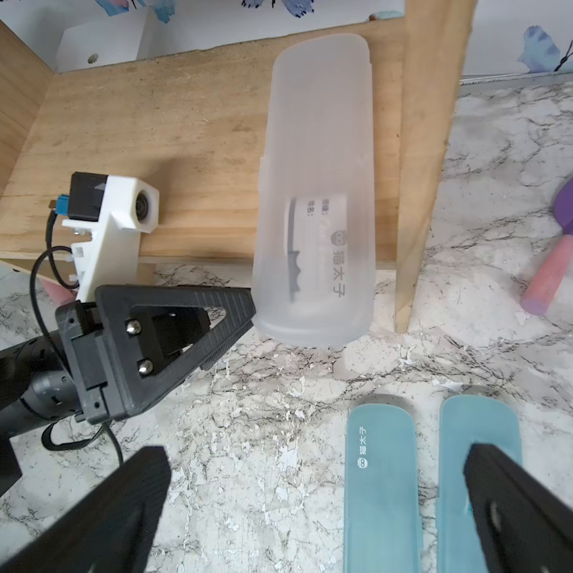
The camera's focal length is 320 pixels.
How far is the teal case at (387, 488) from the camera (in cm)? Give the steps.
Physical span ≈ 7.6 cm
Endpoints: (344, 488), (418, 488)
Span in pixels = 418 - 344 = 74 px
Distance from the camera = focal length · physical span / span in pixels = 320 · 7.6 / 74 = 32.9 cm
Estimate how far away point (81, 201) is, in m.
0.204
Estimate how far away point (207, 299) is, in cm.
17.7
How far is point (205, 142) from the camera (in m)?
0.264
